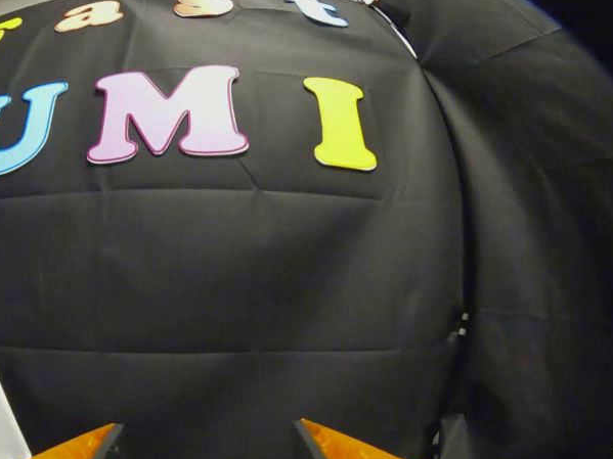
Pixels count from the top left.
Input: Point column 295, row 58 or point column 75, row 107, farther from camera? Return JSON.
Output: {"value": "point column 295, row 58"}
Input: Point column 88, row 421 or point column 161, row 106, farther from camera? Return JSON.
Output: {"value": "point column 161, row 106"}
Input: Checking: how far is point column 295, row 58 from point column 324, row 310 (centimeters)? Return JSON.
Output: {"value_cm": 76.5}
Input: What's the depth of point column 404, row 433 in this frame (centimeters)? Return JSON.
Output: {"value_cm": 74.3}
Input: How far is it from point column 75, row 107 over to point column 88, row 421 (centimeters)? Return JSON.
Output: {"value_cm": 88.4}
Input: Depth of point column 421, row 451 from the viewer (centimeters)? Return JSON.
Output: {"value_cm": 76.0}
